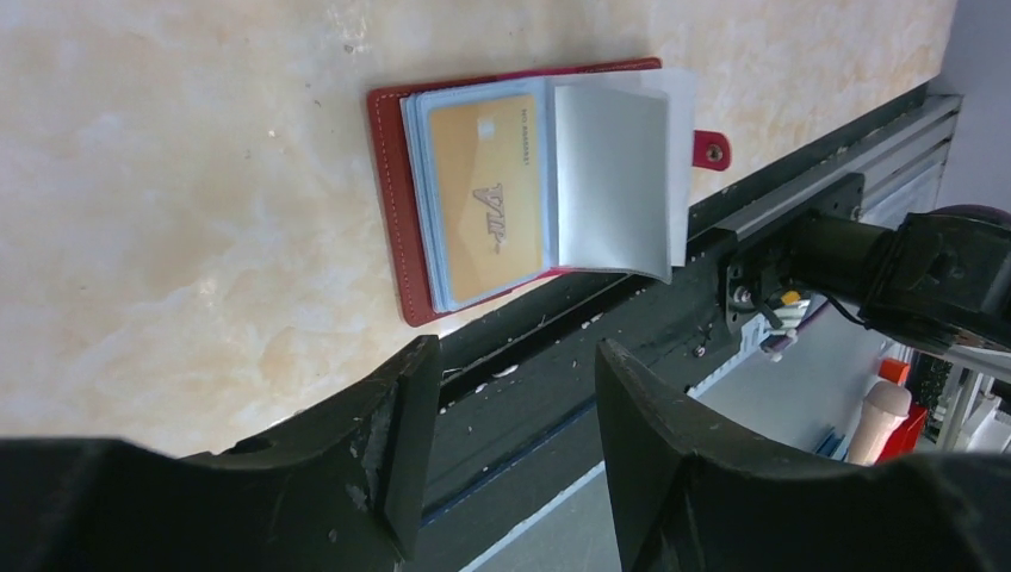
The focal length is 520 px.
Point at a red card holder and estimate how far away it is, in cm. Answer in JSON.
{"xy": [711, 157], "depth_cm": 27.6}
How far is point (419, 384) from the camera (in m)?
0.114
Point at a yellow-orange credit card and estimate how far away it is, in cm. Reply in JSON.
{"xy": [482, 131], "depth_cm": 21.8}
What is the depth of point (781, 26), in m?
0.330
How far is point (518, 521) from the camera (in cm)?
33.0
